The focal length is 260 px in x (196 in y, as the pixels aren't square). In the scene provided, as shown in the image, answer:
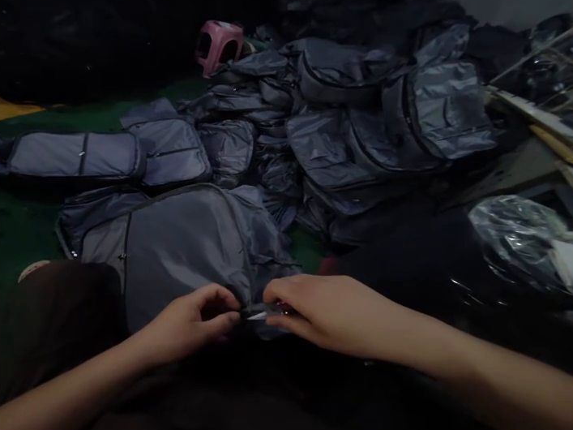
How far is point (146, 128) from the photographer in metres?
1.053

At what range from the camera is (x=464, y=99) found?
3.778ft

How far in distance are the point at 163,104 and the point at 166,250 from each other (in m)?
1.338

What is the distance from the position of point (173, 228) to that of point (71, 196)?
710 mm

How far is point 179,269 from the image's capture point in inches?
14.53

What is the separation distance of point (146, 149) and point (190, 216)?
2.907 feet

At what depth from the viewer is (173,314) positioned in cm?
25.4

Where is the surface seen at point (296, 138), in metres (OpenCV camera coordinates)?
(0.041, -0.426, 1.112)

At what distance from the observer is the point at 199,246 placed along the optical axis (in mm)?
370

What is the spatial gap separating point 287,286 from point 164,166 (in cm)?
99.4

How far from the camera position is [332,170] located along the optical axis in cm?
112.5

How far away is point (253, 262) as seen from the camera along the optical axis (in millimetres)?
344

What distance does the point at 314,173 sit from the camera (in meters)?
1.119

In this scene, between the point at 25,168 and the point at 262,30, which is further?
the point at 262,30

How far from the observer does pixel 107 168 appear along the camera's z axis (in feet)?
2.809

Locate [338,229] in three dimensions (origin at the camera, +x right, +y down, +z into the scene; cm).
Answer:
(22.6, 8.5, 129.3)

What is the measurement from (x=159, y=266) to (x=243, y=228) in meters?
0.166

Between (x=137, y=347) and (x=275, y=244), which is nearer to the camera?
(x=137, y=347)

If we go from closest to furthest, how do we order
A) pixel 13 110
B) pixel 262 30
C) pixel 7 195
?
pixel 7 195 < pixel 13 110 < pixel 262 30

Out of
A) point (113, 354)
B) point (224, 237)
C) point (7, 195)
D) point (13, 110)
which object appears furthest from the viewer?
point (13, 110)

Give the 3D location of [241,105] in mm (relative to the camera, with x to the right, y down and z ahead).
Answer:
(-227, -763, 1296)

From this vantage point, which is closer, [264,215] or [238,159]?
[264,215]

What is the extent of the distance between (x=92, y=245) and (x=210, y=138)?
3.038ft
